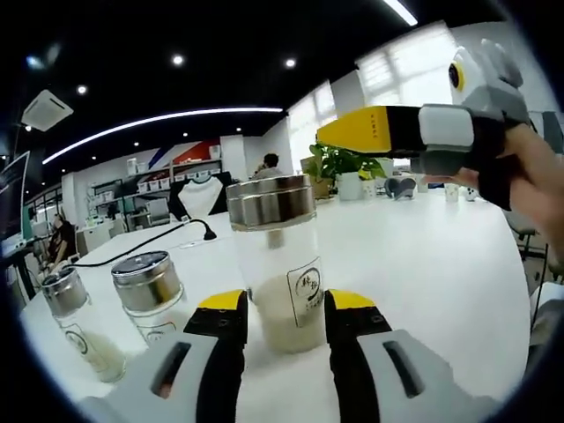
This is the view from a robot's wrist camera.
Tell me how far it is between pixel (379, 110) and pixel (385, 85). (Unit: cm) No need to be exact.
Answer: roughly 267cm
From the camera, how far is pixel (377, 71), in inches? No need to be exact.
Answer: I'd estimate 71in.
